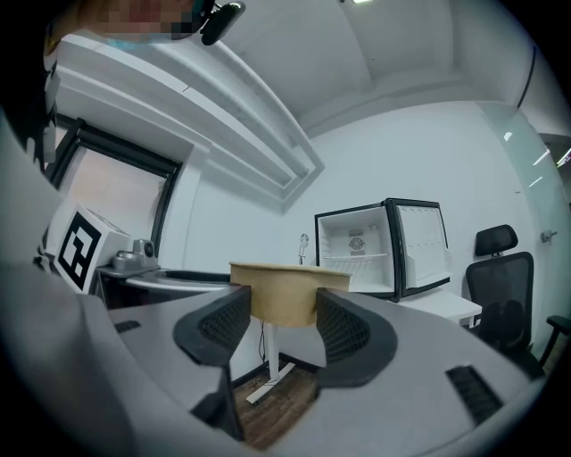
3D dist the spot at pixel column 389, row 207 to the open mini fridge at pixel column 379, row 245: 12 in
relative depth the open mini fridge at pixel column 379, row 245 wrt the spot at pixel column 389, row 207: 7 in
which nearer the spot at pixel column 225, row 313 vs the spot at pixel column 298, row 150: the spot at pixel column 225, row 313
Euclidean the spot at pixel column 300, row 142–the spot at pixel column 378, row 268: 43 in
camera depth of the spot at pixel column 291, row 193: 58 in
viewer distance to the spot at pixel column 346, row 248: 34 in
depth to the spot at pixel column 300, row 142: 39 in
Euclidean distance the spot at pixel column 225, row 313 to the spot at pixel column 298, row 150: 71 in
